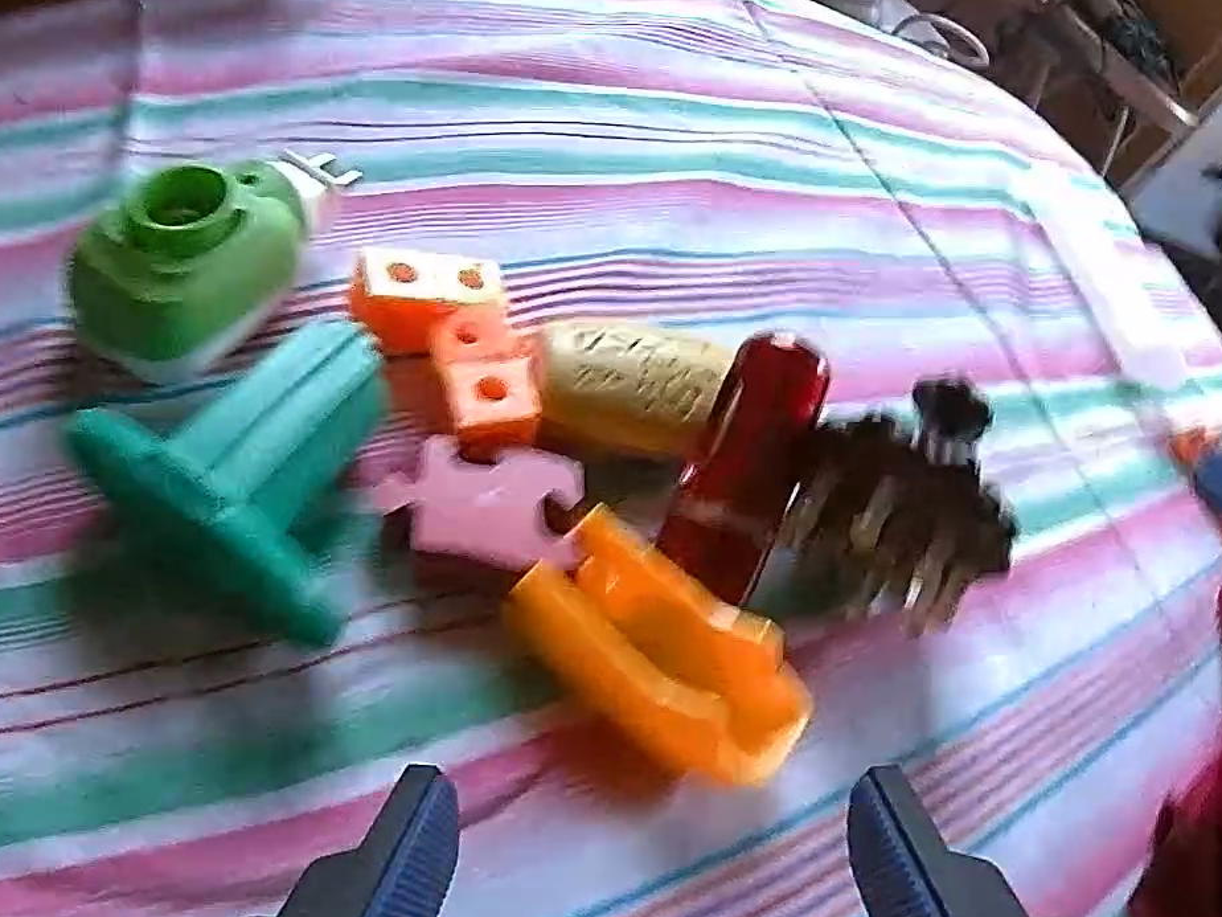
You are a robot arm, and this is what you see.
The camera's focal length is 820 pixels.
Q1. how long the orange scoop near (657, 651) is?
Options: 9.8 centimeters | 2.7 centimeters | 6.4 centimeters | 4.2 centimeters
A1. 6.4 centimeters

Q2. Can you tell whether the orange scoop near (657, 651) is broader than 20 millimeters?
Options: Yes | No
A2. Yes

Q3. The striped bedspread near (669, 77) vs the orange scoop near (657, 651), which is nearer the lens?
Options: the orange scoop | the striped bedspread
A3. the orange scoop

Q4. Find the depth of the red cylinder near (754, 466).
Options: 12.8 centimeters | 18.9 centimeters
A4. 18.9 centimeters

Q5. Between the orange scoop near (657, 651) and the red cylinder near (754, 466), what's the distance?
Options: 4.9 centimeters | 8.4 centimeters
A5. 4.9 centimeters

